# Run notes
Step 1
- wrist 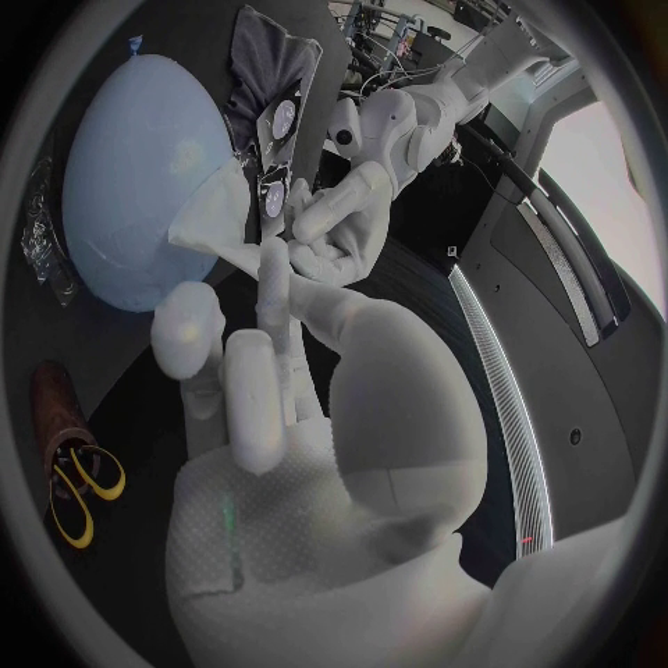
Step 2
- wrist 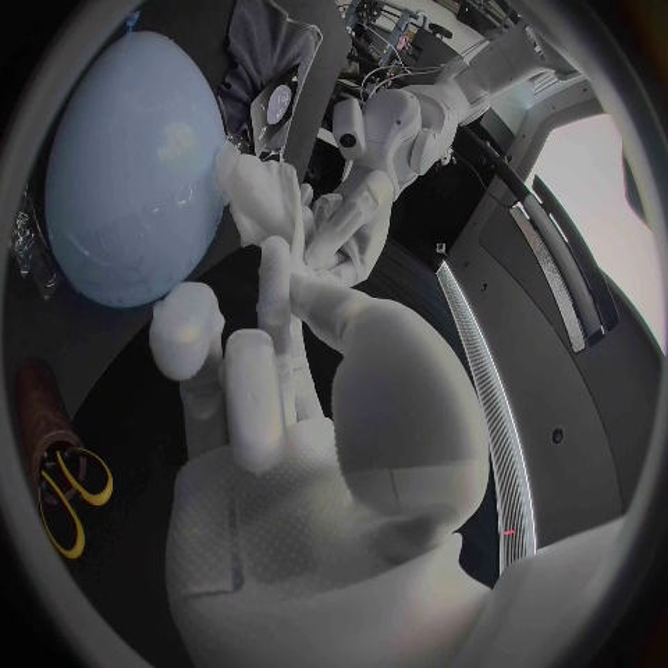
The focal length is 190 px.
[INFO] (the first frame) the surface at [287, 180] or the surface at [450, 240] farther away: the surface at [450, 240]
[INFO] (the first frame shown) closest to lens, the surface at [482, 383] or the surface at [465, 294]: the surface at [482, 383]
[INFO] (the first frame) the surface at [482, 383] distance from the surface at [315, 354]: 1.3 m
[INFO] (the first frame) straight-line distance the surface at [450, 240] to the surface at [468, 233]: 0.3 m
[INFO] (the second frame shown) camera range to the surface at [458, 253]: 2.1 m
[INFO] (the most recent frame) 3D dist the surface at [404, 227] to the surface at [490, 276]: 1.2 m
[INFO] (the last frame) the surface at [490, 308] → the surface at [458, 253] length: 1.0 m
